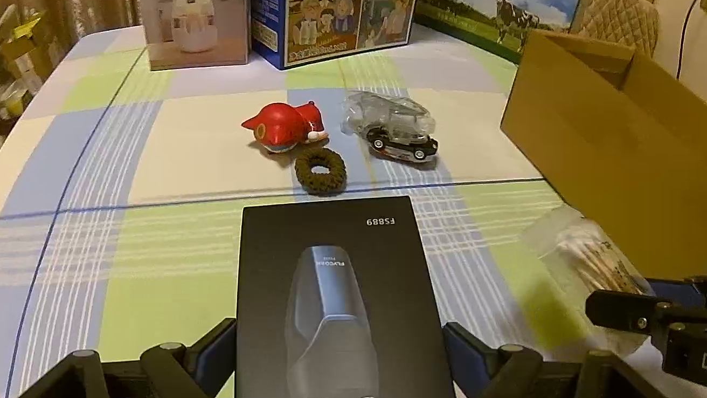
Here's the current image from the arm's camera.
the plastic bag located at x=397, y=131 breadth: 5.7 centimeters
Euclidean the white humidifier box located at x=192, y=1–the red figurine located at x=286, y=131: 23.5 centimeters
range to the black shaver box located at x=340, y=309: 13.3 centimeters
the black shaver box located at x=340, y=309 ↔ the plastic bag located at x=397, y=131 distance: 24.7 centimeters
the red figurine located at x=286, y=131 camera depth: 33.4 centimeters
